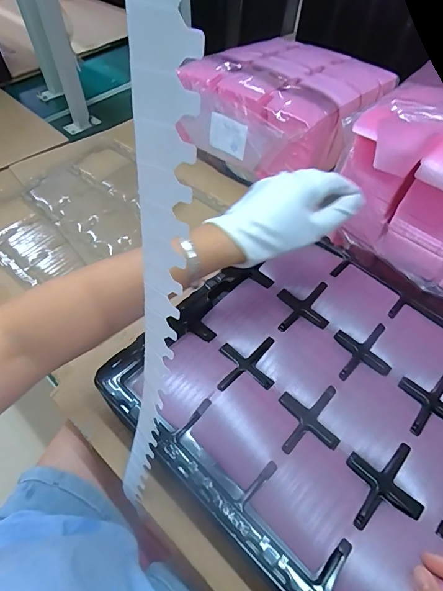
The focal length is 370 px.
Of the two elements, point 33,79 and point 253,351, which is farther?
point 33,79

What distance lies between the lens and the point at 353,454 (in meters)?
0.346

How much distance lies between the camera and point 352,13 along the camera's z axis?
29.48 inches

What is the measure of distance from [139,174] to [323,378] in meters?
0.294

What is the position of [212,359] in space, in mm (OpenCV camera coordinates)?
(-10, 67, 387)

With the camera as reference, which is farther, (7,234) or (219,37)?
(219,37)

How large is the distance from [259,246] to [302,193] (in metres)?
0.065

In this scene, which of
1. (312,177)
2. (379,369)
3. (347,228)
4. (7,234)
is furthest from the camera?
(7,234)

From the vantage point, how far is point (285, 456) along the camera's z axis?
0.328 metres

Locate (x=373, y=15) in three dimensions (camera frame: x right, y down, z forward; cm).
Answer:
(30.3, -55.7, 73.1)

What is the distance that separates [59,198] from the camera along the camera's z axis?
65.9 centimetres

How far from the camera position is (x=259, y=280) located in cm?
46.0

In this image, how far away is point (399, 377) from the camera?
39.3 cm

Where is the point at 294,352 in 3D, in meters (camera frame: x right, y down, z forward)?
(0.080, 0.063, 0.400)

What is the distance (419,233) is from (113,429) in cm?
43.1

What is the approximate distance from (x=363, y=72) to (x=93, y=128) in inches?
22.10

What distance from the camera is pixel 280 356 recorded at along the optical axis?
396 mm

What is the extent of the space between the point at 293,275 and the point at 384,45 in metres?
0.602

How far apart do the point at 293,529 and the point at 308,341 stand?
0.592ft

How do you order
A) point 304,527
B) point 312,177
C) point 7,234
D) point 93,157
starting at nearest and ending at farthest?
point 304,527, point 312,177, point 7,234, point 93,157

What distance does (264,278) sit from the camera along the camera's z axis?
18.11 inches

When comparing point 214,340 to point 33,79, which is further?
point 33,79

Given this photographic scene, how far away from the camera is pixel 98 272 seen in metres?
0.338
